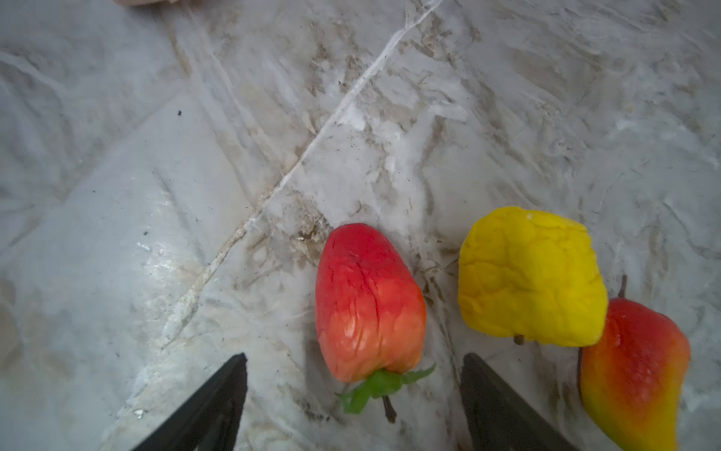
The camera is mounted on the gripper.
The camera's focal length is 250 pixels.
- How far forward is the red strawberry at (366, 301), measured from the fingertips along where the gripper points in cm? Round it. Answer in a sentence.
- In the gripper's forward direction, the gap from the tips to the red strawberry at (366, 301) measures 2cm.
- How far forward is the red-orange mango at (635, 363), measured from the fingertips along where the gripper points in cm? Round it. Answer in a sentence.
- In the gripper's forward direction, the gap from the tips to the red-orange mango at (635, 363) measures 3cm.
- How far forward is the bumpy yellow fruit at (530, 277), measured from the fingertips along where the gripper points in cm? Round it. Answer in a sentence.
- In the gripper's forward direction, the gap from the tips to the bumpy yellow fruit at (530, 277) measures 3cm.
- I'm aiming for the red-orange mango at (635, 363): left or right from here? Answer in a sentence.
- To center on the red-orange mango at (635, 363), the arm must translate right.
- vertical gripper-frame offset to the red strawberry at (366, 301) in cm? Round it. Answer in a sentence.
- Relative to where the jaws point in the wrist view, the red strawberry at (366, 301) is 1cm up.
- I need to center on the bumpy yellow fruit at (530, 277). Shift left or right? Answer in a sentence.
- From the hand's current position, the bumpy yellow fruit at (530, 277) is to the right.
